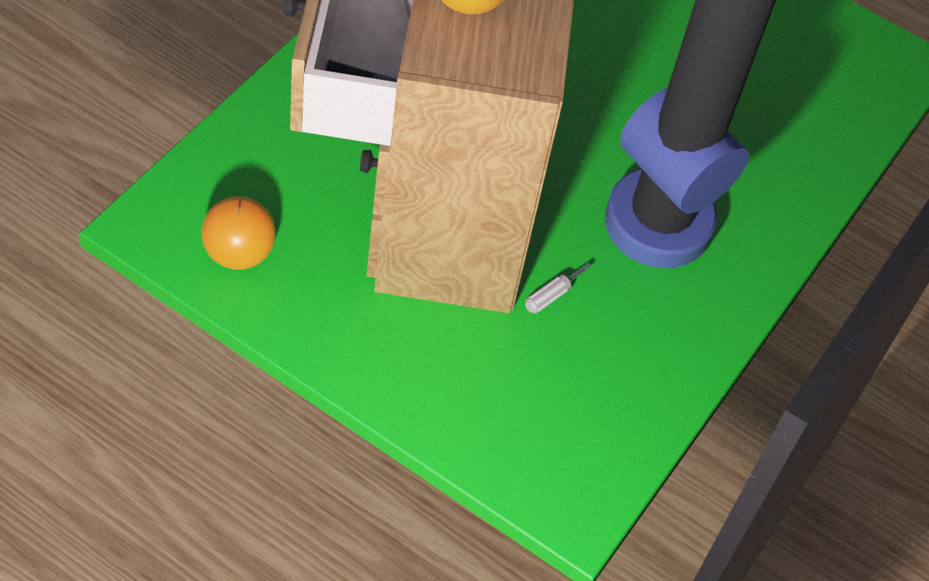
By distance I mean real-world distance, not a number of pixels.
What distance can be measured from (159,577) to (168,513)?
0.378 ft

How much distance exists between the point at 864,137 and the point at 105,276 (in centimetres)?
145.1

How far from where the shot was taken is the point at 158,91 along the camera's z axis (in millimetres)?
3181

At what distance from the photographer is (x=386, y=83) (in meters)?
1.590

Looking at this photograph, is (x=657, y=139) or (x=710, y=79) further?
(x=657, y=139)

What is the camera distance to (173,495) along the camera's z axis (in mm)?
2701

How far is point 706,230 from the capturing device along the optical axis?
191.1 centimetres

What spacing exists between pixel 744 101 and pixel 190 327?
120.9 cm

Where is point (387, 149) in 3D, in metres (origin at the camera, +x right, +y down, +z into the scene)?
(-0.079, -0.145, 1.671)

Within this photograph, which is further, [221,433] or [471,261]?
[221,433]

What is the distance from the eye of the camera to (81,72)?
3.188 m

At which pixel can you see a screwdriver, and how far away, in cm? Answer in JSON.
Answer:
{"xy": [552, 290], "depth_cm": 185.7}

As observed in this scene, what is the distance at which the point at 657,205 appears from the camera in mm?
1864

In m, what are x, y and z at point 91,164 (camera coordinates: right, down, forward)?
(-0.704, -0.237, 3.065)

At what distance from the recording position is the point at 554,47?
5.247ft

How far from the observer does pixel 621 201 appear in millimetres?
1922

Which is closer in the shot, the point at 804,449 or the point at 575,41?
the point at 804,449

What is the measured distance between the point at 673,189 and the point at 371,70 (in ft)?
1.183
